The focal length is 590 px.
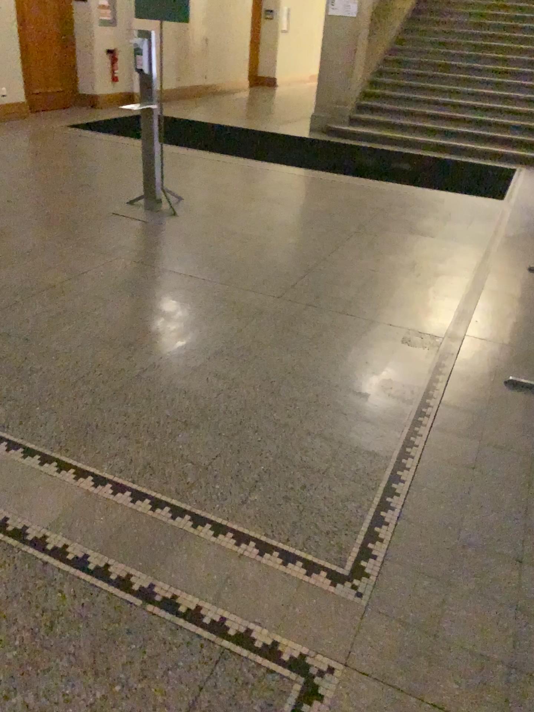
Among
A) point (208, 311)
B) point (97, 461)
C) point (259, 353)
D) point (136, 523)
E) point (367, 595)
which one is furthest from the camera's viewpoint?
point (208, 311)

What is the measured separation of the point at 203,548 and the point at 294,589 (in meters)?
0.32

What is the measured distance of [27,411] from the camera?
95.8 inches

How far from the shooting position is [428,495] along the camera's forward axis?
214 centimetres

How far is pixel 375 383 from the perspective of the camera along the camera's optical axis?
280 cm

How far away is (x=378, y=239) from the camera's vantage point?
4742mm

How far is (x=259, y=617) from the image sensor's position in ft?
5.40

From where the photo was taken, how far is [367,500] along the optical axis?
210 centimetres

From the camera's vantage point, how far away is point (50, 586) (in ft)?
5.54

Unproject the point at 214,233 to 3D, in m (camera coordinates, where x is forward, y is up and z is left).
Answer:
(4.59, 0.89, 0.40)

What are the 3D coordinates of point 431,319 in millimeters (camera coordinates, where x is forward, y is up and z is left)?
(3477, 168, -975)

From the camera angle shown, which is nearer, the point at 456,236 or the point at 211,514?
the point at 211,514

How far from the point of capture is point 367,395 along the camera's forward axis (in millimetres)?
2711

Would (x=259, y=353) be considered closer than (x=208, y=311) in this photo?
Yes

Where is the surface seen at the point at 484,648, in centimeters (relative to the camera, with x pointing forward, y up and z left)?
(161, -82, -60)

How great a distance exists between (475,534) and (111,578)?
1.18 metres

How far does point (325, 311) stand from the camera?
349 cm

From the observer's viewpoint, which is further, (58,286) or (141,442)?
(58,286)

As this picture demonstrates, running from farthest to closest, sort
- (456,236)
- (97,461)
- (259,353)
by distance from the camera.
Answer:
(456,236) → (259,353) → (97,461)

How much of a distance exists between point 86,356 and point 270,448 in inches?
42.9

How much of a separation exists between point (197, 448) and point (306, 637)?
2.89ft

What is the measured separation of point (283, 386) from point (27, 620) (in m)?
1.46

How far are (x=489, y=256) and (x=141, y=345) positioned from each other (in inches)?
115
